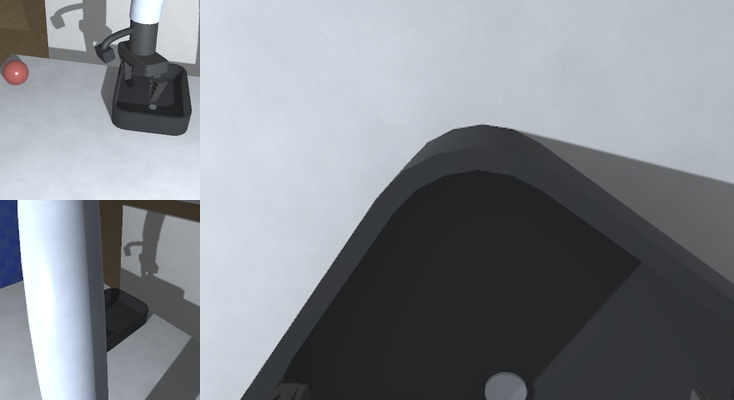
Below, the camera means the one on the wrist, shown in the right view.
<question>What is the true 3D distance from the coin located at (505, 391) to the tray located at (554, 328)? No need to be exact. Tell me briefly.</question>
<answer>Estimated: 37 millimeters.</answer>
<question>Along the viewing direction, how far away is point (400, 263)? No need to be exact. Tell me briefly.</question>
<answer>Close to 187 millimeters.</answer>
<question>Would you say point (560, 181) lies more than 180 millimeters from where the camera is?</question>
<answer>No.</answer>
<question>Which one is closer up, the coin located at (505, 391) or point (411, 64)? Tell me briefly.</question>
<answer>Point (411, 64), it seems.</answer>
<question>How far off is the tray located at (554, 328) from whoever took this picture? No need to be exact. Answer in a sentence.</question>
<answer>It's about 192 millimeters away.</answer>
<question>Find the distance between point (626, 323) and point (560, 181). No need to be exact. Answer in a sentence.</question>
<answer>It comes to 94 millimeters.</answer>
